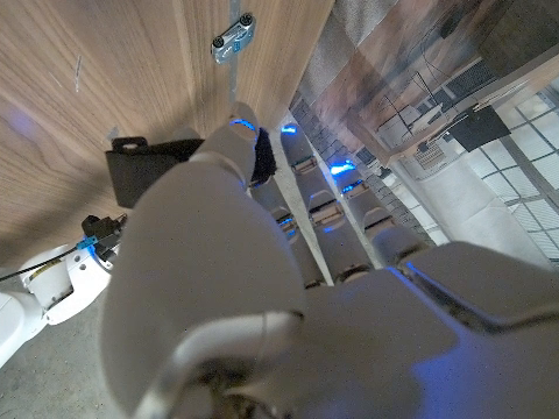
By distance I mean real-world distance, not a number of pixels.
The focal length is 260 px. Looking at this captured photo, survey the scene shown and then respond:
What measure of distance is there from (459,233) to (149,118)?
2.319ft

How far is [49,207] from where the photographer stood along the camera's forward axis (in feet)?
1.094

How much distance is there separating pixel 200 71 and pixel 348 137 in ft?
1.570

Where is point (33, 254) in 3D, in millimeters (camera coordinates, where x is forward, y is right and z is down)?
(387, -424, 70)

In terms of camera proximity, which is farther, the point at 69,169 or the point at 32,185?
the point at 69,169

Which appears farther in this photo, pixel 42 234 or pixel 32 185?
pixel 42 234

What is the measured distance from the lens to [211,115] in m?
0.500

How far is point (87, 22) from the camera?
20.6 cm

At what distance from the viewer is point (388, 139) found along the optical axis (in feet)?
2.113

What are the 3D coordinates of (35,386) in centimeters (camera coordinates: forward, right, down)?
(62.7, -69.7, 46.7)

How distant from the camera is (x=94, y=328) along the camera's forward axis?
0.689m

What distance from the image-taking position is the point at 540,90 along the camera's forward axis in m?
0.432

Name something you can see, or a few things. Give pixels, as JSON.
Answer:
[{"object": "strap", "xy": [156, 163]}]

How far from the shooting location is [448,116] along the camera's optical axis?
541 mm

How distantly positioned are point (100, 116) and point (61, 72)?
0.076 meters

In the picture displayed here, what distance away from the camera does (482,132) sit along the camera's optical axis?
1.704ft

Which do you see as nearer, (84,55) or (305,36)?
(84,55)

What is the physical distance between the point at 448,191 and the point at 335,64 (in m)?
0.363
